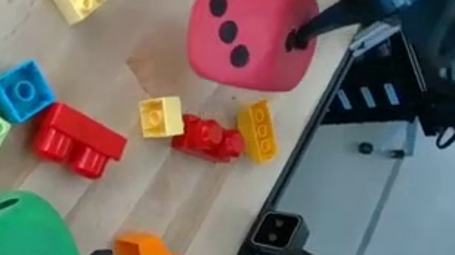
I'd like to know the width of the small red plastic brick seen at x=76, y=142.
~4 cm.
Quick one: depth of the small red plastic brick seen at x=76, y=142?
~34 cm.
